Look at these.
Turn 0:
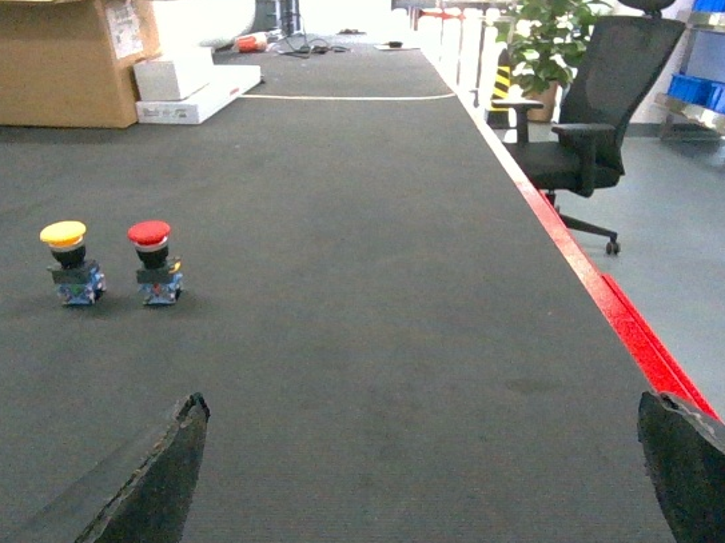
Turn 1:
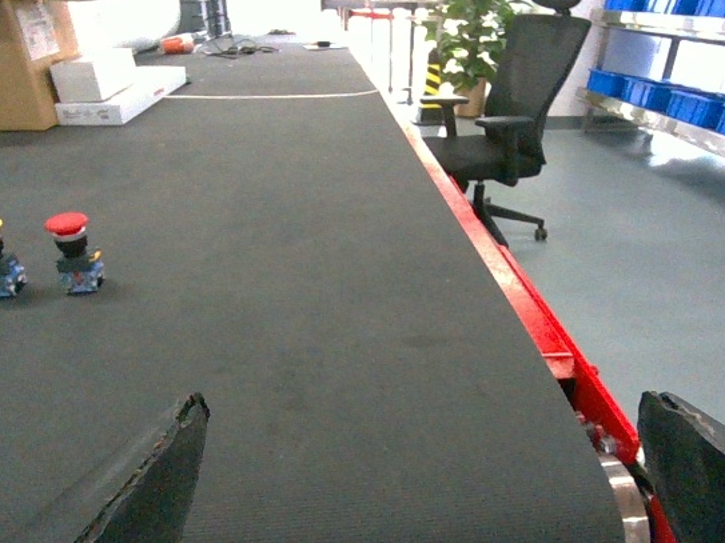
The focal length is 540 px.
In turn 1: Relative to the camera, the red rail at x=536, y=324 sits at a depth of 0.52 m.
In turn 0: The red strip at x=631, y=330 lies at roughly 0.51 m from the camera.
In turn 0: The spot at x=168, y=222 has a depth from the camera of 0.73 m.
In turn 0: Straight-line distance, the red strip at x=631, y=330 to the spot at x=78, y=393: 0.49 m.
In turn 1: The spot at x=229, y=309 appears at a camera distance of 0.54 m.
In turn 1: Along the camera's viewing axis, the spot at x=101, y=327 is 0.51 m out.
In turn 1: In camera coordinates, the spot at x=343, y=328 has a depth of 0.51 m.
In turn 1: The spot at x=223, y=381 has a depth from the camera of 0.44 m.
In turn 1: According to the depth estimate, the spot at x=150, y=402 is 0.42 m from the camera.
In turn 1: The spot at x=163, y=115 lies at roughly 1.27 m from the camera.
